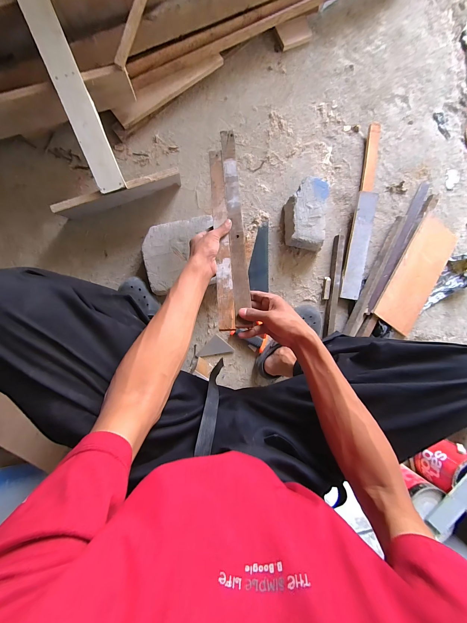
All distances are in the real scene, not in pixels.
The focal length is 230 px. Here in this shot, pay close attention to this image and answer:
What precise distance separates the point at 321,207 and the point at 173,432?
0.729 m

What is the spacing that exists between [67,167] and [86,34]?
346 millimetres

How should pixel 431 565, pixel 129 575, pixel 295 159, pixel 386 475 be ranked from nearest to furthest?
1. pixel 129 575
2. pixel 431 565
3. pixel 386 475
4. pixel 295 159

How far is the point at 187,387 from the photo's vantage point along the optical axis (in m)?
0.448

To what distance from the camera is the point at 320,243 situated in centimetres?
73.4

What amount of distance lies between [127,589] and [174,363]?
0.220m

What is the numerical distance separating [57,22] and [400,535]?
1153 mm

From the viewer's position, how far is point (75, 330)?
0.289m

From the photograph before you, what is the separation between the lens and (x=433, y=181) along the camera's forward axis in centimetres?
82.8

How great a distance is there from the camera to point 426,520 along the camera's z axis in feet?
2.232

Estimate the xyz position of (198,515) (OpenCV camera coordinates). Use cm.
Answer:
(-3.6, 21.3, 24.3)

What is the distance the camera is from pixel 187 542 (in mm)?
216

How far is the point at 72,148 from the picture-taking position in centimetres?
74.3

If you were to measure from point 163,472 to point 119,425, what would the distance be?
0.082 m

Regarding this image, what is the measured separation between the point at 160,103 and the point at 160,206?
1.043 feet

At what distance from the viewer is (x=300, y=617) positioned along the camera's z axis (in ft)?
0.566

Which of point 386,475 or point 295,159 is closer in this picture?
point 386,475

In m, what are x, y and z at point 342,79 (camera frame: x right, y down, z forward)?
(0.382, -0.815, 0.814)

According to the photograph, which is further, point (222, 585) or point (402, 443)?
point (402, 443)

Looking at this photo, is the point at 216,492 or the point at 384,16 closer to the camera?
the point at 216,492

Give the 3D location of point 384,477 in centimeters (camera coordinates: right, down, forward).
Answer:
(20.3, 22.3, 31.2)

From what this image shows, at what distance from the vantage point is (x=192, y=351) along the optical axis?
2.507 ft

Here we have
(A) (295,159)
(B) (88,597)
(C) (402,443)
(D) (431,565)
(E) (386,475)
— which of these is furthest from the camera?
(A) (295,159)
